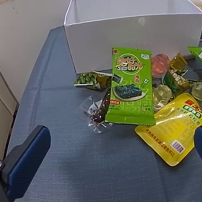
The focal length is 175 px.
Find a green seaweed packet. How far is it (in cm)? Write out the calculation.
Position in the image: (130, 87)
Opposite edges: (111, 84), (151, 87)
Size in the image = sqrt((151 - 111)^2 + (87 - 84)^2) = 40 px
Actual size: about 6.9 cm
Distance = focal length * actual size / size in the image = 175 * 6.9 / 40 = 30.2 cm
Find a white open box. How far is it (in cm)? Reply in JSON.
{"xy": [135, 33], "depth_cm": 33.0}
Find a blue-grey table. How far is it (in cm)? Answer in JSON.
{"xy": [109, 178], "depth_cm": 21.4}
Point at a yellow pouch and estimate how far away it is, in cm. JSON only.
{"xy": [179, 129], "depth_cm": 25.1}
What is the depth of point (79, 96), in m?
0.328
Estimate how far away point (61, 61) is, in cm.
41.2
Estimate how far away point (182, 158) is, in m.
0.229
